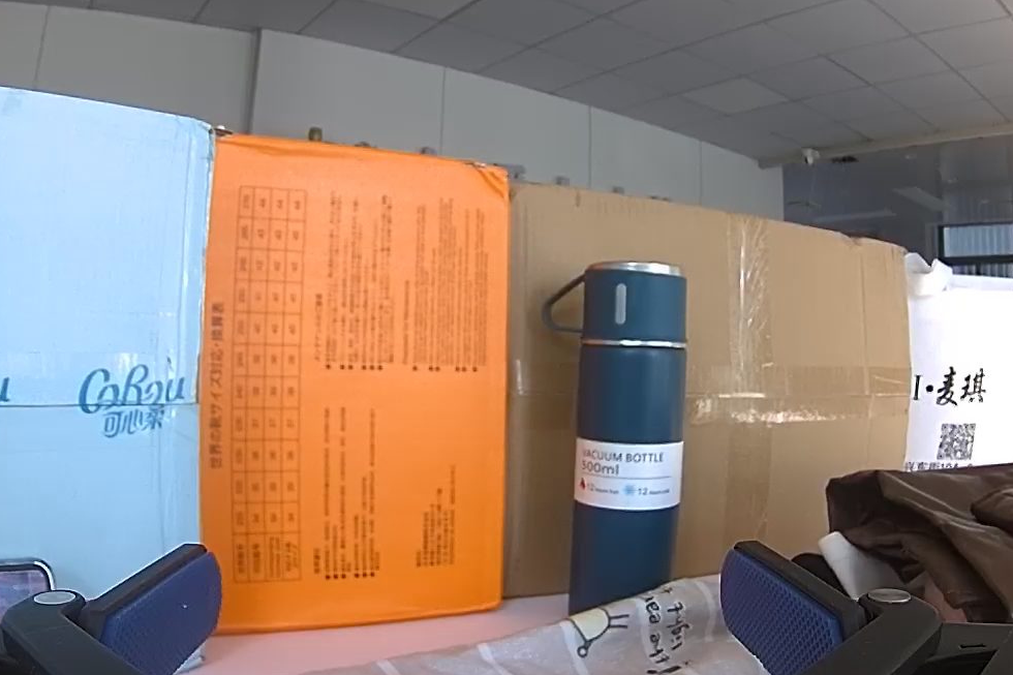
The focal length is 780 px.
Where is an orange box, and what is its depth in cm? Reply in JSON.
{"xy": [358, 273], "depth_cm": 43.8}
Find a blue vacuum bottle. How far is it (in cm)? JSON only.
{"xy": [634, 343], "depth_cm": 43.5}
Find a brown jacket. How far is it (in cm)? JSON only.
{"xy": [989, 539], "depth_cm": 26.2}
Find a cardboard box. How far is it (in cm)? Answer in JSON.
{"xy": [800, 371], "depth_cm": 57.9}
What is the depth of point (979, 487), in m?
0.349
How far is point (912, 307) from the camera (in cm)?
68.7
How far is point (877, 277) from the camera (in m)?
0.616
